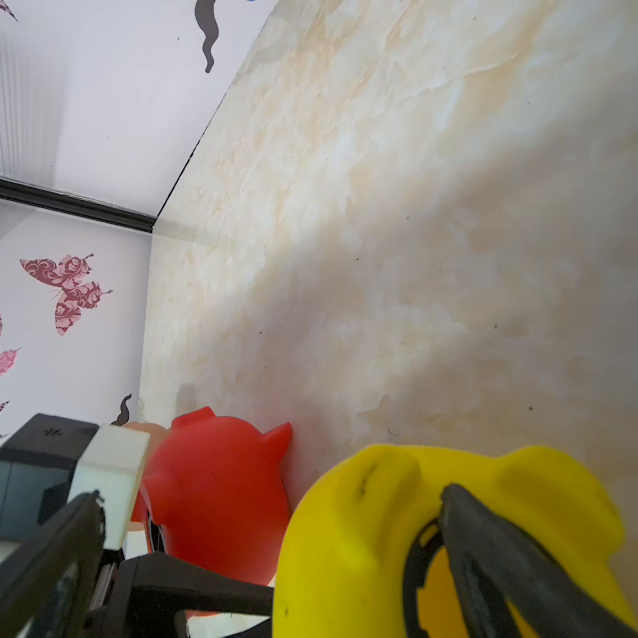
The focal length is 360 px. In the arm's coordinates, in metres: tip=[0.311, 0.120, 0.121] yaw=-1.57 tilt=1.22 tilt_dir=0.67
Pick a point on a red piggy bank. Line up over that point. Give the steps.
Red piggy bank: pixel (215, 496)
Going straight down, the gripper lands at: (504, 492)
Error right in the image ~ -0.135 m
Error up in the image ~ -0.010 m
Image right, in the arm's axes = (cos(yaw), sin(yaw)) = (cos(-1.57), sin(-1.57)) = (0.001, -1.000)
Image up, in the arm's axes = (-sin(yaw), cos(yaw)) = (1.000, 0.001)
Move = error right * image right + error up * image up = -0.135 * (0.001, -1.000) + (-0.010) * (1.000, 0.001) = (-0.010, 0.135) m
Goal = tip + move = (0.311, 0.120) + (-0.010, 0.135) = (0.301, 0.255) m
Length of the move = sqrt((-0.010)**2 + 0.135**2) = 0.135 m
Lined up before the move (within 0.02 m)? 0.135 >= 0.02, so no
